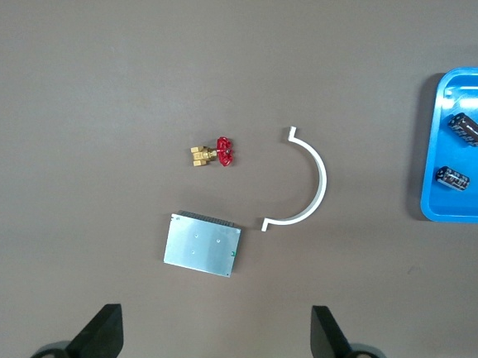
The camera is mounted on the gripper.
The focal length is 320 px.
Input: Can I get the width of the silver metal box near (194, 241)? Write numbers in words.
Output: thirteen centimetres
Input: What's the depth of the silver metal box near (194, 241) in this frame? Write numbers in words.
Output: sixty centimetres
